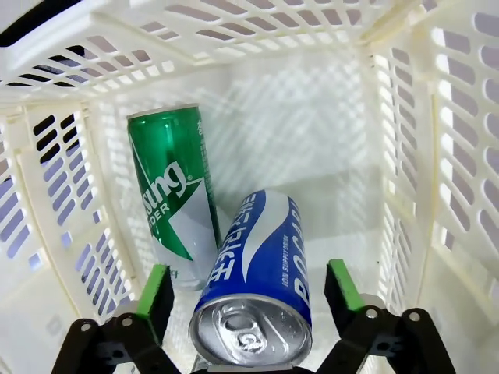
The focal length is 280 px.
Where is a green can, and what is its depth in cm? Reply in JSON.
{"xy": [172, 187], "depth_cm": 17.6}
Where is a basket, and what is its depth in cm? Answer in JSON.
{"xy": [461, 156], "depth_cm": 9.0}
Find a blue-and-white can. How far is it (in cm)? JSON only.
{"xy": [261, 258], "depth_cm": 12.5}
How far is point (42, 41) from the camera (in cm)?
7.4
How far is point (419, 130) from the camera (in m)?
0.125
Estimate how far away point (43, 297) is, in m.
0.144
